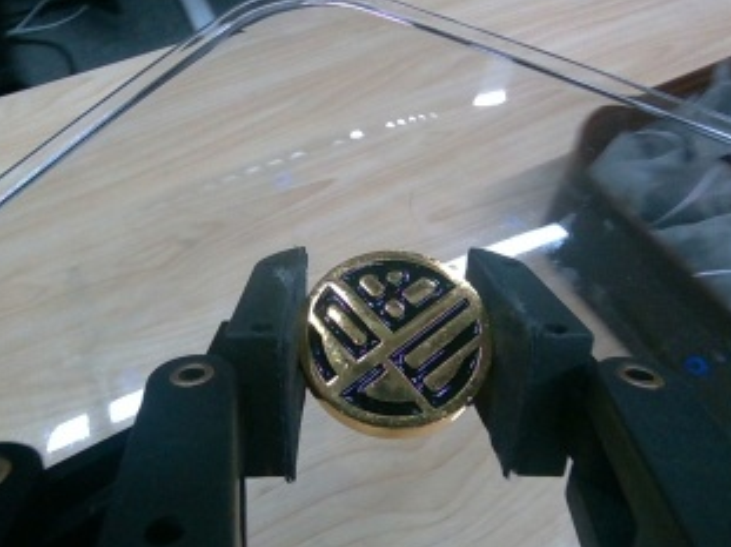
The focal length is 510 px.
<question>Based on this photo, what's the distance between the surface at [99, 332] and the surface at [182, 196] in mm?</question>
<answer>roughly 97mm</answer>
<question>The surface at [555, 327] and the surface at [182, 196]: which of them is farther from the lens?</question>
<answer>The surface at [182, 196] is the more distant one.</answer>
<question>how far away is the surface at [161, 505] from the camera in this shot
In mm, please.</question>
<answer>Maybe 49mm.</answer>
